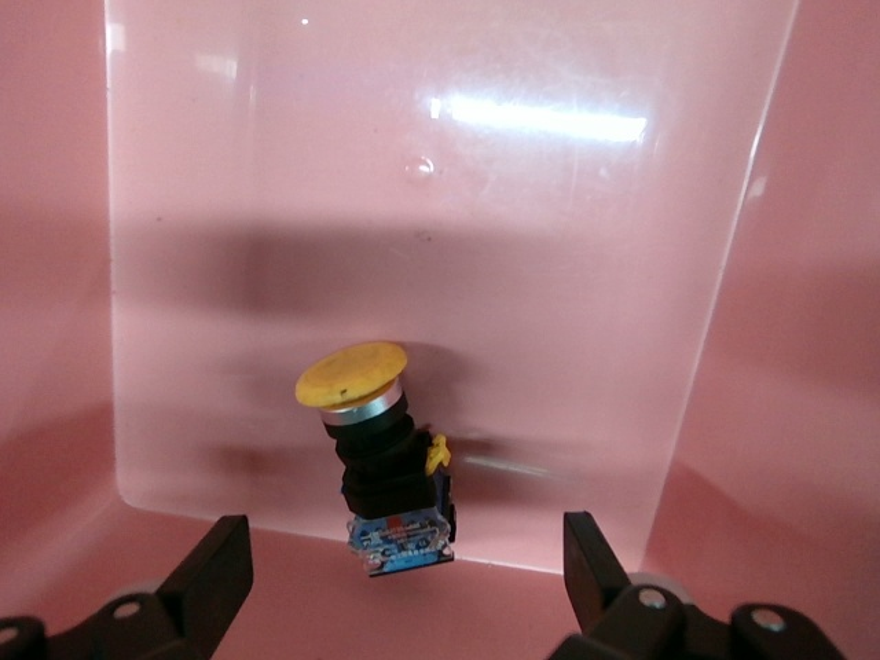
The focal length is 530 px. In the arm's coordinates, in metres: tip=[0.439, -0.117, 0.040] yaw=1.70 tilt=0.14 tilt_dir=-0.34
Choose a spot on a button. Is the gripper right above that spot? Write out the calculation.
Button: at (369, 446)
Where the gripper would land: (414, 496)
Gap right in the image: about -0.015 m
Gap up in the image: about 0.018 m
Image right, in the arm's axes = (cos(yaw), sin(yaw)) = (cos(1.70), sin(1.70)) = (-0.129, 0.992)
Image up, in the arm's axes = (-sin(yaw), cos(yaw)) = (-0.992, -0.129)
Move = gap right * image right + gap up * image up = -0.015 * (-0.129, 0.992) + 0.018 * (-0.992, -0.129) = (-0.016, -0.017) m
New position = tip + move = (0.439, -0.117) + (-0.016, -0.017) = (0.423, -0.134) m
Length of the move = sqrt((-0.016)^2 + (-0.017)^2) = 0.023 m
Lined up (within 0.02 m)? 0.023 >= 0.02, so no
